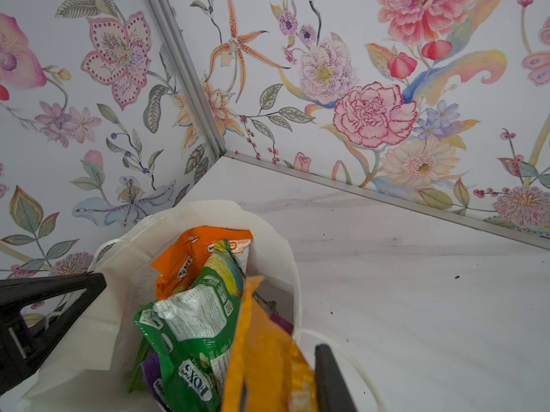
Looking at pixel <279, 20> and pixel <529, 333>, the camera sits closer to pixel <529, 333>.
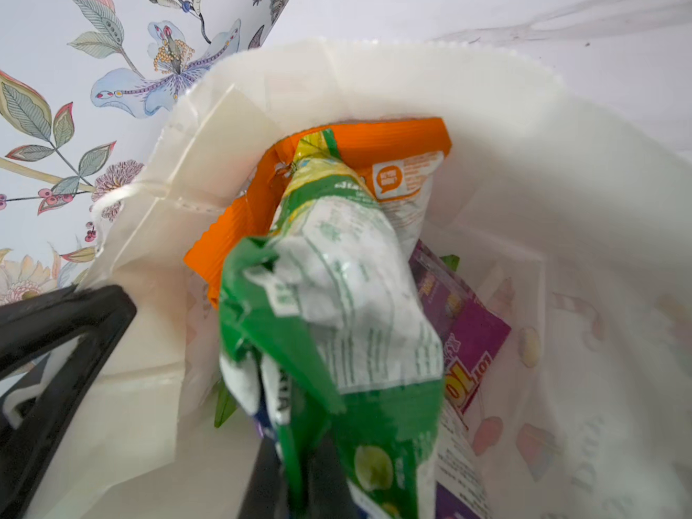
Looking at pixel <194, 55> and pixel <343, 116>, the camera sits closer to pixel <343, 116>.
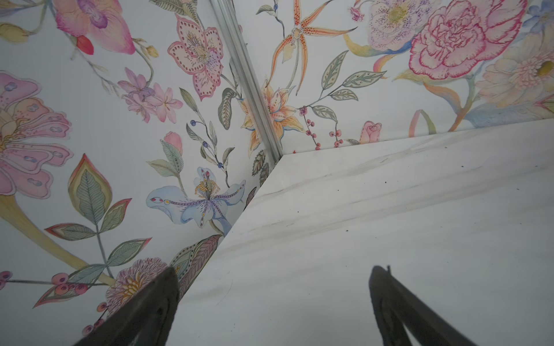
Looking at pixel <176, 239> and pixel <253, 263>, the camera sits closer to pixel <253, 263>.
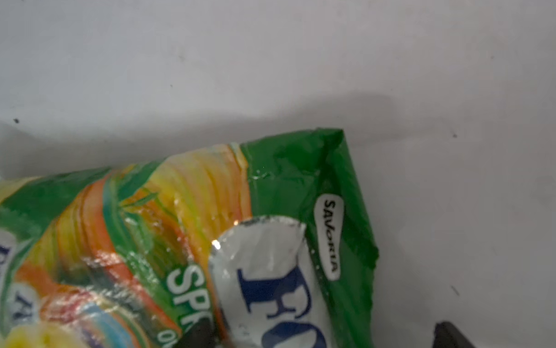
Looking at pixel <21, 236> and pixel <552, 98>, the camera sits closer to pixel <552, 98>.
